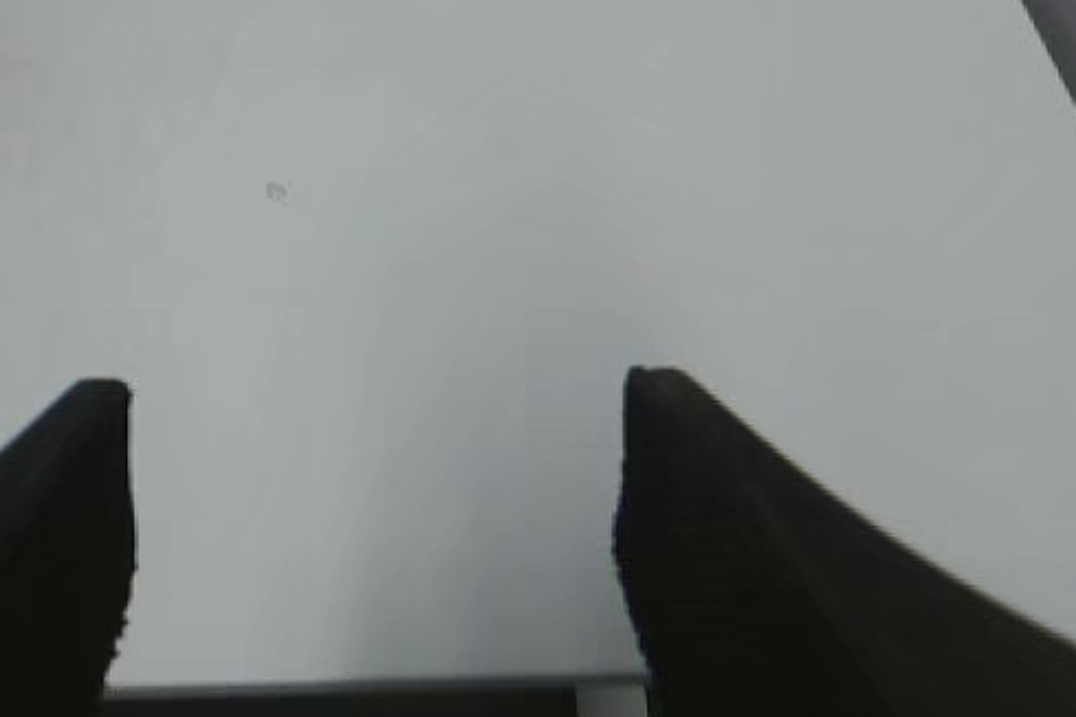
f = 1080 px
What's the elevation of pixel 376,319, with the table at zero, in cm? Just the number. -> 0.0
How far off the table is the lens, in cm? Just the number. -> 33.1
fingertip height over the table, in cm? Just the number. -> 21.8
